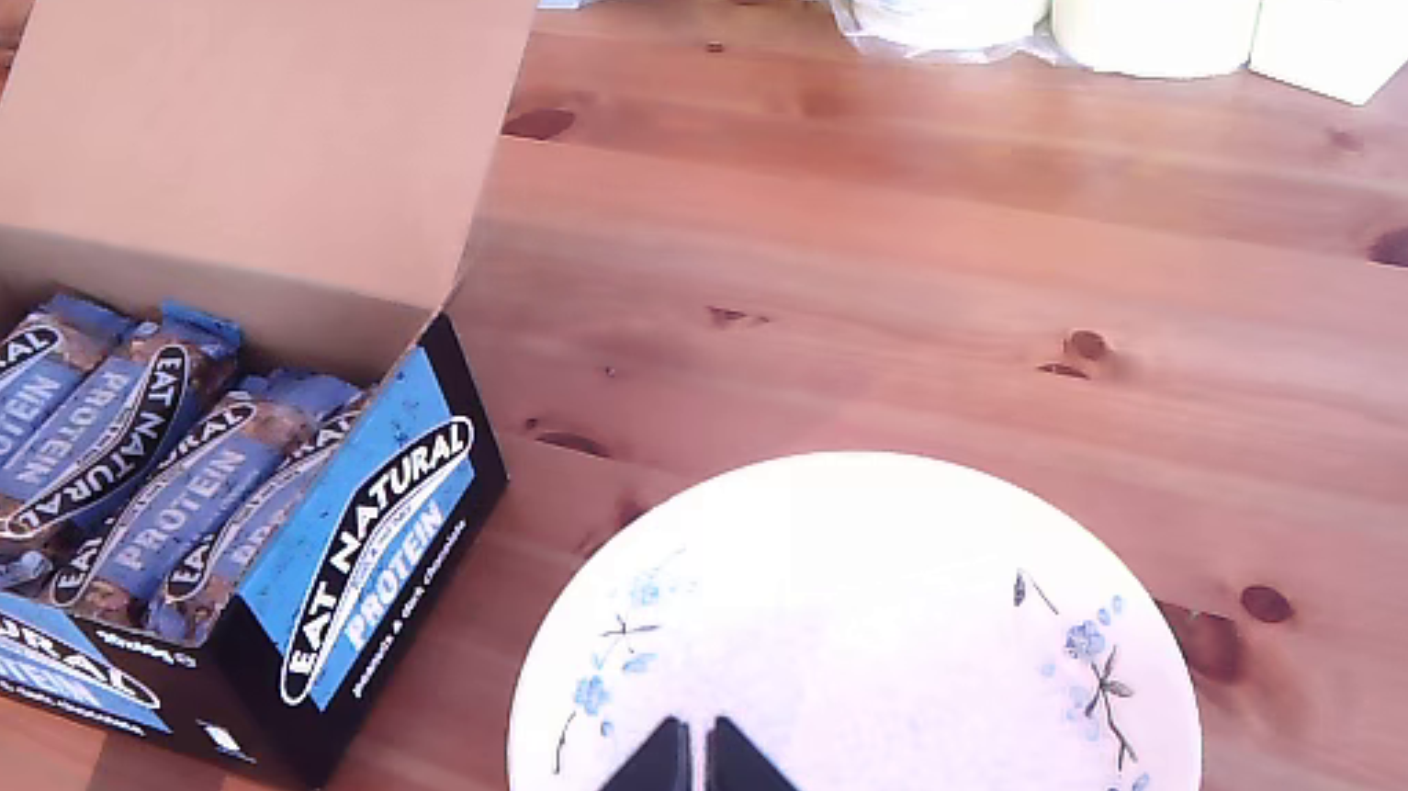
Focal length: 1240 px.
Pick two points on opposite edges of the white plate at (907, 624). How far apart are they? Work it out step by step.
Actual size ≈ 19.1 cm
Edges: (511, 768), (1194, 701)
Size in pixels = √((1194 − 511)² + (768 − 701)²) = 686 px
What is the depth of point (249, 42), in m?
0.468
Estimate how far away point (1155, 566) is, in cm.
41.5
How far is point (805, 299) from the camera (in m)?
0.530
